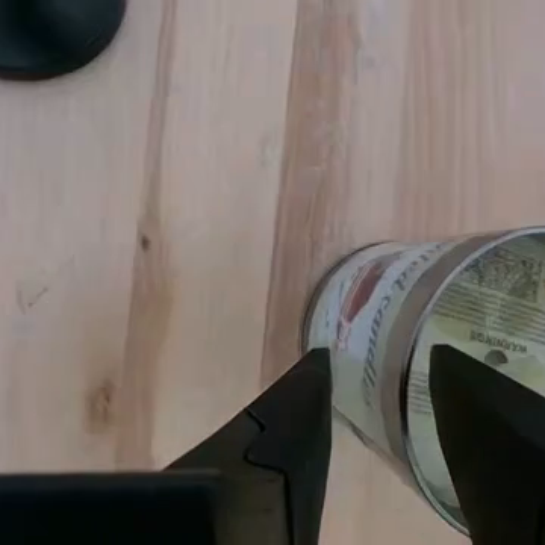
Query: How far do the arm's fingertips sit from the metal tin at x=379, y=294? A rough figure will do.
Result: 3 cm
